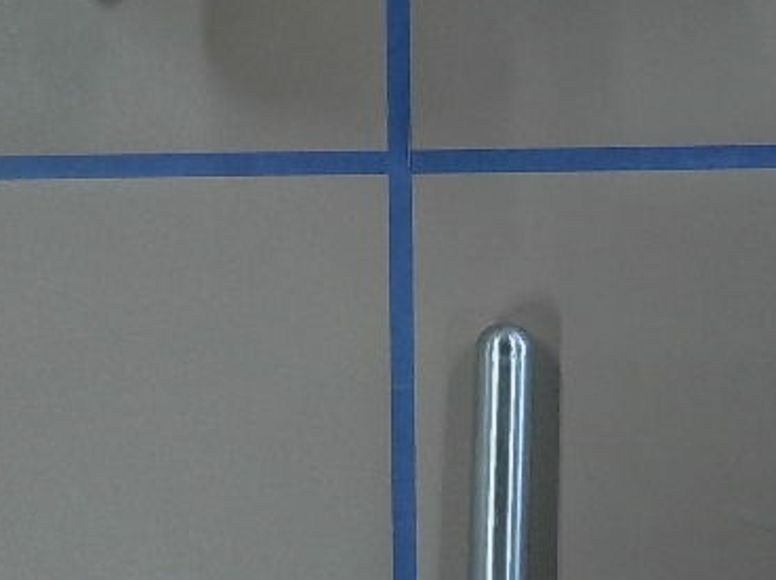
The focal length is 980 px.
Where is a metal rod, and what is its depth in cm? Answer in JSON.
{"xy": [505, 347], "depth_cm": 38.8}
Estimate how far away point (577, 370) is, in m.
0.403
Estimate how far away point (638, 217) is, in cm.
40.3
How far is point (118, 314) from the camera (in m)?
0.404
